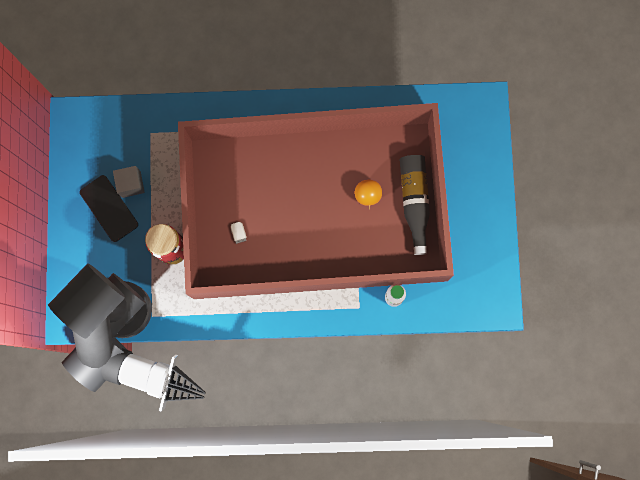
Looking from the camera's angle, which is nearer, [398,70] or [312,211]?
[312,211]

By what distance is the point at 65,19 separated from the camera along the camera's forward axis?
10.563 feet

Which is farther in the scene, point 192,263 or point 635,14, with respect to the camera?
point 635,14

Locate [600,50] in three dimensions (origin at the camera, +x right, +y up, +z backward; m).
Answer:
(0.978, 0.661, -3.157)

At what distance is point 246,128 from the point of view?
2132 millimetres

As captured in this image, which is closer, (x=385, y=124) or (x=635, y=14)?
(x=385, y=124)

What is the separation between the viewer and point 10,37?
321.3 cm

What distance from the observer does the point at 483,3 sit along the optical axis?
3.194 m

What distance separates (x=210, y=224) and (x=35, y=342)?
0.483 m

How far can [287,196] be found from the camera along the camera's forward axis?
7.128ft

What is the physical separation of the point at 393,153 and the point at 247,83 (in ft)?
3.689

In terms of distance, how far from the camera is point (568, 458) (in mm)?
2935

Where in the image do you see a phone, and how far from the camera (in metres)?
(108, 208), 2.173 metres

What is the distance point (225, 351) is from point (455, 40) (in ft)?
4.397

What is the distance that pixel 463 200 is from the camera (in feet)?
7.102

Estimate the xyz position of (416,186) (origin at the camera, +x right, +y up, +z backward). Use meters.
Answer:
(0.225, 0.125, -2.108)

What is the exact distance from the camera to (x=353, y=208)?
7.101 feet

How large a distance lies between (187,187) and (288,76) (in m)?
1.195
